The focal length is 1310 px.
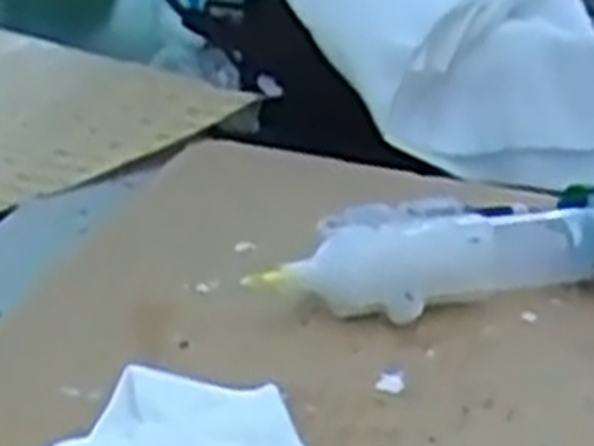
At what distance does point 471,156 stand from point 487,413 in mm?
217

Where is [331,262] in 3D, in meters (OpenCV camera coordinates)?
(0.011, 0.013, 0.419)

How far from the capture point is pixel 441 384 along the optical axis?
0.394m

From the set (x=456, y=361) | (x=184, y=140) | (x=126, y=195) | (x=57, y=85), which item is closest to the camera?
(x=456, y=361)

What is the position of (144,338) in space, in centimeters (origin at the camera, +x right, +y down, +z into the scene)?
(-4.6, 3.5, 40.4)

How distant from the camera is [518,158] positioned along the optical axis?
0.581m

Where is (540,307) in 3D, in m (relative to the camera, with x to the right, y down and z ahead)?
(0.084, 0.029, 0.448)

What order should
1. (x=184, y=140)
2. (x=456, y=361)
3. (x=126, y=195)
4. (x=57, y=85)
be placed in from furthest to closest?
(x=57, y=85) → (x=184, y=140) → (x=126, y=195) → (x=456, y=361)

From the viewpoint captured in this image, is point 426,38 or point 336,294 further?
point 426,38

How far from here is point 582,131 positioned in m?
0.585

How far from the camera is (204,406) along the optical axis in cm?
35.7

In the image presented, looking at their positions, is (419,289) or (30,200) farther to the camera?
(30,200)

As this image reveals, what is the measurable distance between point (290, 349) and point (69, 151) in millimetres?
197

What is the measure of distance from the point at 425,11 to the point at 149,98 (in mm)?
138

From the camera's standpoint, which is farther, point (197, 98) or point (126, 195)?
point (197, 98)

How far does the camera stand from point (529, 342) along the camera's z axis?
42.4cm

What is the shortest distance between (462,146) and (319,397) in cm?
22.2

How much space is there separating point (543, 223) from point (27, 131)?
0.254 meters

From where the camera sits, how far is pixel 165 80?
2.113ft

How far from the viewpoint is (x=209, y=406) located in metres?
0.357

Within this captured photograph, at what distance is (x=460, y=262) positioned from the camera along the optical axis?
433mm

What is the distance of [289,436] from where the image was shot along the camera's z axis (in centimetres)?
34.5

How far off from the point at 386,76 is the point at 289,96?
0.258 ft
